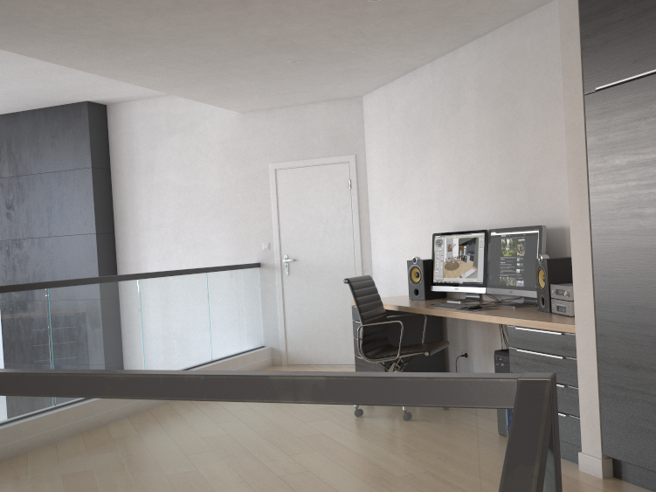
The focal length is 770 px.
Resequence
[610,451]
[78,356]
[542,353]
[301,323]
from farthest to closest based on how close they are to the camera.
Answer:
[301,323] > [78,356] > [542,353] > [610,451]

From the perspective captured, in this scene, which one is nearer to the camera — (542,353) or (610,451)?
(610,451)

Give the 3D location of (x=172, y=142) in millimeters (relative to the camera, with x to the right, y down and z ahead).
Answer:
(-1720, -1150, 8662)

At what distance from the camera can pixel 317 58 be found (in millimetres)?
6080

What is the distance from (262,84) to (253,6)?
87.2 inches

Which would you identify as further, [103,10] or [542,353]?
[103,10]

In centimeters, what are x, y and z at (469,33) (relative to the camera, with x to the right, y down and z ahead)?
(102, -153, 558)

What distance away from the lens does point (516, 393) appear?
1.19 m

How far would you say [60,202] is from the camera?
8.91 meters

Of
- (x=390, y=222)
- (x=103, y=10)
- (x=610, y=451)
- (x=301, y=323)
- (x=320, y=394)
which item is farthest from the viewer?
(x=301, y=323)

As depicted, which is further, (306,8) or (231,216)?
(231,216)

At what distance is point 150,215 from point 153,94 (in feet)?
4.37

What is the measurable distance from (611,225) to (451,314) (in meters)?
1.66

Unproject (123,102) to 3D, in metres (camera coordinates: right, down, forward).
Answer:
(-2.32, -1.63, 8.92)

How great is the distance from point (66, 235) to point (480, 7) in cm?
574

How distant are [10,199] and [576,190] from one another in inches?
288

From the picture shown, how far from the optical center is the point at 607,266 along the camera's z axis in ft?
12.1

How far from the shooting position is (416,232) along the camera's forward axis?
22.3ft

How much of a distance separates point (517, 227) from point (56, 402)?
13.1 ft

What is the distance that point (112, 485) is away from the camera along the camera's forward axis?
158 cm

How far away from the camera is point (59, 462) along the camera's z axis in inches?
64.3

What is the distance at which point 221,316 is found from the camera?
753cm

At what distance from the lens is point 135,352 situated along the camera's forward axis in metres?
6.33
